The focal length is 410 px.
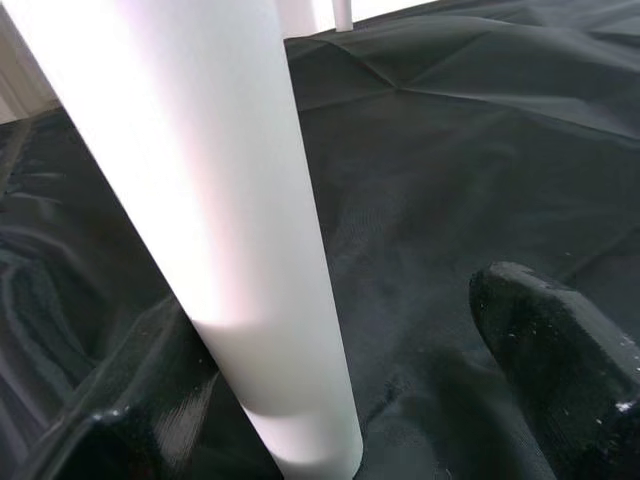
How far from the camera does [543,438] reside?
7.4cm

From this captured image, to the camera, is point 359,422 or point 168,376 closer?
point 168,376

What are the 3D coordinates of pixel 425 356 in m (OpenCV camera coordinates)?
(0.029, 0.034, 0.116)

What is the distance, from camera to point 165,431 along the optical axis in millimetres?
65

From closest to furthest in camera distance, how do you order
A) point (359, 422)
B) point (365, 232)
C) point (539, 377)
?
point (539, 377), point (359, 422), point (365, 232)

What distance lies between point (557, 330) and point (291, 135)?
0.06 m

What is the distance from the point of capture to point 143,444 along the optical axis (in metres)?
0.06

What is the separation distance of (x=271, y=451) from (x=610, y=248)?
0.417 ft

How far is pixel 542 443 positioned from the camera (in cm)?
7.4

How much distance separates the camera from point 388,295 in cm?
13.4

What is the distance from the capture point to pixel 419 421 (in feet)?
0.34

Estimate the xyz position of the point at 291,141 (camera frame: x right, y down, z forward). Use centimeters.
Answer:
(-0.5, -1.5, 6.3)

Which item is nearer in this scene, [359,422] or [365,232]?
[359,422]

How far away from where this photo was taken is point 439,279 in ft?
0.45

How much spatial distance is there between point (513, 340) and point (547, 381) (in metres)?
0.01

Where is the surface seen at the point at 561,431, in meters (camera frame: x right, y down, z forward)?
(0.040, 0.033, 0.069)

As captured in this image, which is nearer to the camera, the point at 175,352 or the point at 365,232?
the point at 175,352

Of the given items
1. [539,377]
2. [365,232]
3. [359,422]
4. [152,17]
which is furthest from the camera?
[365,232]

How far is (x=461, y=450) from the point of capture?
0.10 m

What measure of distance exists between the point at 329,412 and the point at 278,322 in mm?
31

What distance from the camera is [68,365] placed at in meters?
0.12
